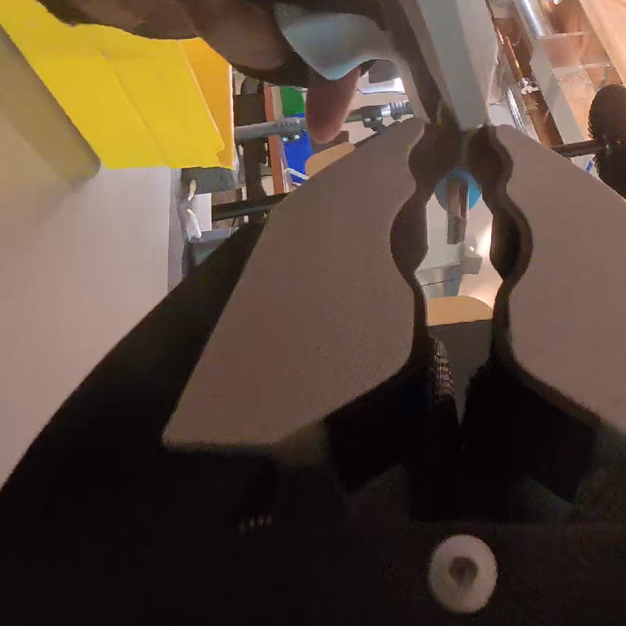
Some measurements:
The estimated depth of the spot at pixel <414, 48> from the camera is 6 in.
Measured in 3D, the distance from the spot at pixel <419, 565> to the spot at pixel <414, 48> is 5 in.
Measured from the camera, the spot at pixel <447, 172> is 5 in away.
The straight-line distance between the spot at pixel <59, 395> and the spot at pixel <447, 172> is 15 in.
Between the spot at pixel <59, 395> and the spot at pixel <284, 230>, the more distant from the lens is the spot at pixel <59, 395>.
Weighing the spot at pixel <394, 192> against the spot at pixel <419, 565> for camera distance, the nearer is the spot at pixel <419, 565>.
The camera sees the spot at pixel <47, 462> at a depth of 3 in.
